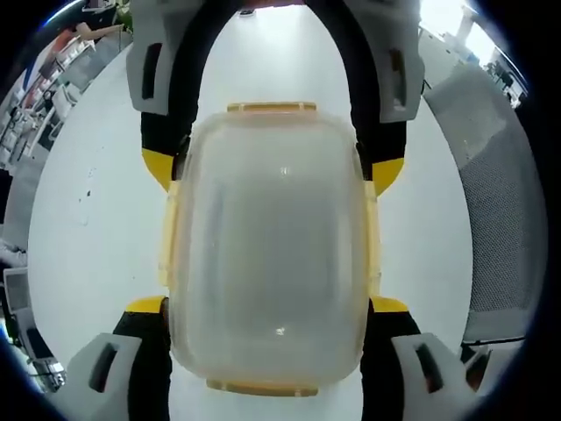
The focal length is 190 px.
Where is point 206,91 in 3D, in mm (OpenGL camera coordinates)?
(-104, 181, -221)

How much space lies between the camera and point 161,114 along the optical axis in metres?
0.067

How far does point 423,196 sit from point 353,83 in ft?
0.573

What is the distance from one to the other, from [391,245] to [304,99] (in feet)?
0.652

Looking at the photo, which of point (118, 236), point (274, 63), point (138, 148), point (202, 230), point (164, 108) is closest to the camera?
point (164, 108)

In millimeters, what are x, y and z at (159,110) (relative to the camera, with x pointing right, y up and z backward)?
(-55, 48, -65)

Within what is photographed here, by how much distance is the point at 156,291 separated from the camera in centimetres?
15.0

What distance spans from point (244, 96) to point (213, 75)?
0.098 m

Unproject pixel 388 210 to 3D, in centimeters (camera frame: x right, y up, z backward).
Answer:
(11.3, 0.2, -16.2)

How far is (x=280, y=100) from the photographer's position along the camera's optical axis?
20.5 cm

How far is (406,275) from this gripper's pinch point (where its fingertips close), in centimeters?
13.4

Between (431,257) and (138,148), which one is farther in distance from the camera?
(138,148)

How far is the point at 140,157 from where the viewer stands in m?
0.196

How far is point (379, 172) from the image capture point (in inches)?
3.59

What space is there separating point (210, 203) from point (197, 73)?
0.340 feet

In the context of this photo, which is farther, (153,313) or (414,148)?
(414,148)

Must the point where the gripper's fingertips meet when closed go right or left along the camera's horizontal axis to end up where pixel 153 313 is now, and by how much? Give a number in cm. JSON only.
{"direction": "left", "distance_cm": 5.6}

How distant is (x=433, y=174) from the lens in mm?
172

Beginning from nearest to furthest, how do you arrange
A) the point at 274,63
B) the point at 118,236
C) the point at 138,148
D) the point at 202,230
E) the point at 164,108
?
the point at 164,108
the point at 202,230
the point at 118,236
the point at 138,148
the point at 274,63

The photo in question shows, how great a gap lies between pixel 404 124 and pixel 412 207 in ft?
0.436

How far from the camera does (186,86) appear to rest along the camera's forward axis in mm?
63

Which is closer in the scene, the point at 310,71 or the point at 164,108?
the point at 164,108

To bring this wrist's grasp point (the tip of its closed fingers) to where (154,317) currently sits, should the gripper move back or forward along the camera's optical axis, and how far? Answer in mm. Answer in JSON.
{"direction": "back", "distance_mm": 61}

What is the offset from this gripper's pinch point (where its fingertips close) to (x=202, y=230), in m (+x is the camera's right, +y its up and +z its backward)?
(-0.058, 0.036, -0.019)

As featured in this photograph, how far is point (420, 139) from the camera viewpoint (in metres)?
0.187

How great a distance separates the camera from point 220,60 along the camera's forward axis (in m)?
0.250

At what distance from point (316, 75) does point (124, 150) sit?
0.316 metres
